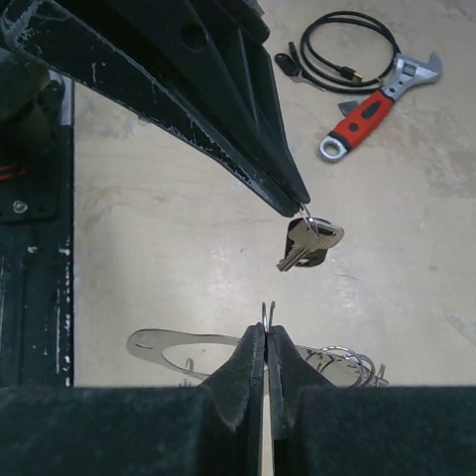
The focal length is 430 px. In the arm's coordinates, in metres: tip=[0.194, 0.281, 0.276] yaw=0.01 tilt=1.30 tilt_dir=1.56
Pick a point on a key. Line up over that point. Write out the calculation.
Key: pixel (309, 242)
Where the gripper would land: (241, 410)
Error right in the image: about 0.022 m
Error up in the image: about 0.049 m
Image right, in the arm's axes = (cos(yaw), sin(yaw)) = (cos(0.01), sin(0.01)) = (1.000, 0.010)
Image up, in the arm's axes = (-sin(yaw), cos(yaw)) = (-0.010, 1.000)
Move = error right * image right + error up * image up = 0.022 * (1.000, 0.010) + 0.049 * (-0.010, 1.000) = (0.022, 0.049) m
New position = tip + move = (0.194, 0.281) + (0.022, 0.049) = (0.216, 0.330) m
Distance to move = sqrt(0.022^2 + 0.049^2) = 0.054 m
Lined up already (within 0.02 m)? 0.054 >= 0.02, so no
